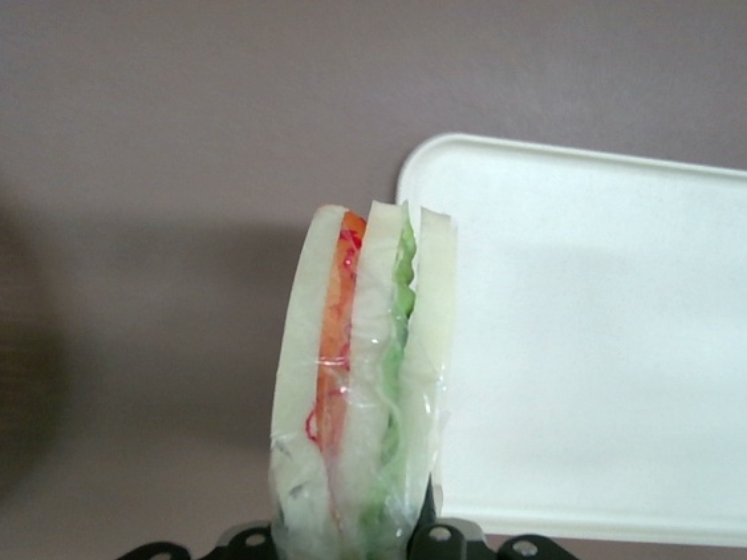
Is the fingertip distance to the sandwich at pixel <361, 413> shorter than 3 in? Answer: Yep
